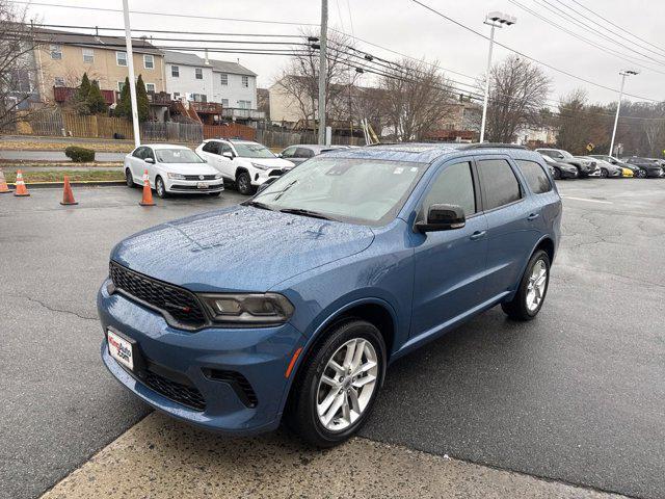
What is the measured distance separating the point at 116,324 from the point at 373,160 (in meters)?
2.30

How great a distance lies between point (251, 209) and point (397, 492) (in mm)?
2256

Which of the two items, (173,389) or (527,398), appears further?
(527,398)

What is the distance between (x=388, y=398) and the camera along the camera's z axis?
3.27m

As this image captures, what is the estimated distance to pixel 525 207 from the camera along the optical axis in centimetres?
432

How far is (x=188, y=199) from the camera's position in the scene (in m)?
13.0

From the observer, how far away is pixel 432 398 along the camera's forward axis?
328 centimetres

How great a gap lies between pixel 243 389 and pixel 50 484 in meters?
1.15

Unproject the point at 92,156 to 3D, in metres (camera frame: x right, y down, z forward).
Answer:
(-11.17, -4.34, 20.94)

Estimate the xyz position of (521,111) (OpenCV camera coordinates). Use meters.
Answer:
(18.62, -13.59, 44.31)

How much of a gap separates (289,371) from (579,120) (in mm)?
62134

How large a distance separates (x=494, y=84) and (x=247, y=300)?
161 ft

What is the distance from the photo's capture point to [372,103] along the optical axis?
4650 cm

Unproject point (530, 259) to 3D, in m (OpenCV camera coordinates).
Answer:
(2.00, 0.10, 4.54)

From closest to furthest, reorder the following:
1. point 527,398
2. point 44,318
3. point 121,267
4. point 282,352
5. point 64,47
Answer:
1. point 282,352
2. point 121,267
3. point 527,398
4. point 44,318
5. point 64,47

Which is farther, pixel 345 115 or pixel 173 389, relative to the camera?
pixel 345 115

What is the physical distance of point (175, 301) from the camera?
7.80 feet

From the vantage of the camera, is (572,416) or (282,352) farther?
(572,416)

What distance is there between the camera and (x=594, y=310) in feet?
17.4

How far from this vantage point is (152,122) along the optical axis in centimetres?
4253

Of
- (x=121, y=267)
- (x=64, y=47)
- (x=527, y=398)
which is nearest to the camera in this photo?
(x=121, y=267)

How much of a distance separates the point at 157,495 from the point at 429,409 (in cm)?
180

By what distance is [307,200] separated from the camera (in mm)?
3607
